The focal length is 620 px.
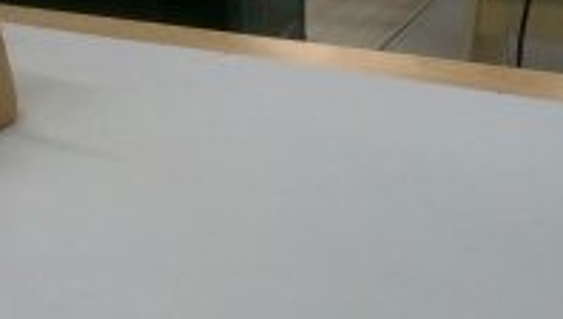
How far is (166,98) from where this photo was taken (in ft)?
1.360

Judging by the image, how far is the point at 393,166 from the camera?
1.077 feet

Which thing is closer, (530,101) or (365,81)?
(530,101)

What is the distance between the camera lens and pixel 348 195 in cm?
30.6

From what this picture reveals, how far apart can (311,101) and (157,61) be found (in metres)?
0.141

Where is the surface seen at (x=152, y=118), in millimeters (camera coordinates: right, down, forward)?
(-83, -26, 389)

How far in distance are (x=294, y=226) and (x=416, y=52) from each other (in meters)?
2.301

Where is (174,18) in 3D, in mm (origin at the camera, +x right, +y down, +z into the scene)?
(-276, -362, 1578)

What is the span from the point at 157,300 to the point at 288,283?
0.053 m

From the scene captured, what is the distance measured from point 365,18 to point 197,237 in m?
2.740

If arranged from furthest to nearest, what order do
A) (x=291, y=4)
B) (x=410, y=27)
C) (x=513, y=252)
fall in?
(x=410, y=27)
(x=291, y=4)
(x=513, y=252)

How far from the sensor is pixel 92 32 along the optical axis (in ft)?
1.944

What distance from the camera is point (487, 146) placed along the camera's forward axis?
345mm

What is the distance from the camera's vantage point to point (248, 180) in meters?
0.320

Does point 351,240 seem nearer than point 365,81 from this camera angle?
Yes

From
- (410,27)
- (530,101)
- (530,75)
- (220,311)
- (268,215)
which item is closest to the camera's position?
(220,311)

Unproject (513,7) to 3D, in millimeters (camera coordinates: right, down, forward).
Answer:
(551, -364, 1523)

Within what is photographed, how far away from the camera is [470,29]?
1609 mm

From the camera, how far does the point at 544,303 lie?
9.38 inches

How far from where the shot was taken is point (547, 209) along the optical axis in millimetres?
292

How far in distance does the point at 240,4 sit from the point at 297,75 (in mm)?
1341

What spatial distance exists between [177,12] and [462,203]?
1.376m

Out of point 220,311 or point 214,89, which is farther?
point 214,89
